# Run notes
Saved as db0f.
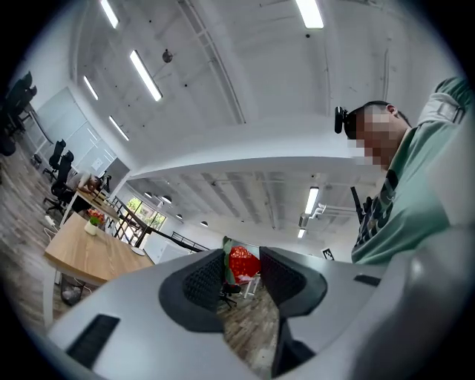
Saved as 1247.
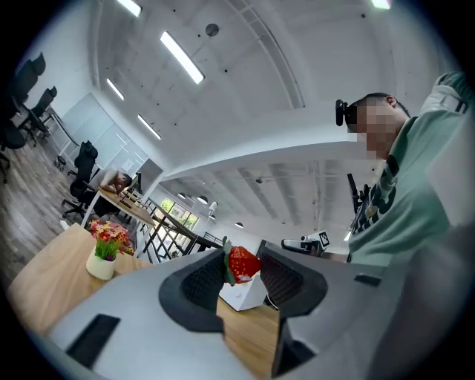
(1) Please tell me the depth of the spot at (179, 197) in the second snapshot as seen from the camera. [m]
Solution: 7.55 m
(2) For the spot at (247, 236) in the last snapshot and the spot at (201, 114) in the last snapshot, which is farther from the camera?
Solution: the spot at (247, 236) in the last snapshot
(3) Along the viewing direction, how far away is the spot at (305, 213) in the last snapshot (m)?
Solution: 4.67 m
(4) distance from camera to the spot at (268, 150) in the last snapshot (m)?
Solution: 1.23 m
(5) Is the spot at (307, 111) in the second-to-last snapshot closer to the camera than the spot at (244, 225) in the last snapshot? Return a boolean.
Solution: true
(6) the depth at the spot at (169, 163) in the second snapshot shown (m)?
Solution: 4.68 m
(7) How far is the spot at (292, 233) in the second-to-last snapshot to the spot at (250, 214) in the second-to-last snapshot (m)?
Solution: 2.70 m
